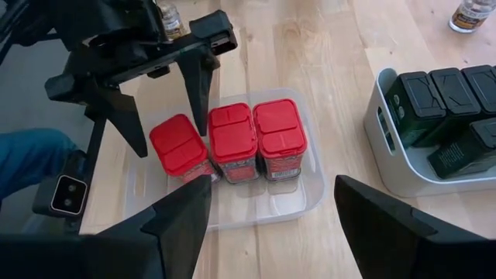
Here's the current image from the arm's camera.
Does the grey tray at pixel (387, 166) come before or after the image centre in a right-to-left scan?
Before.

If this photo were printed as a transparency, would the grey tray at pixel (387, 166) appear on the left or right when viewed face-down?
Left.

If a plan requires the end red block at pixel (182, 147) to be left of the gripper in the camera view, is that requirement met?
Yes.

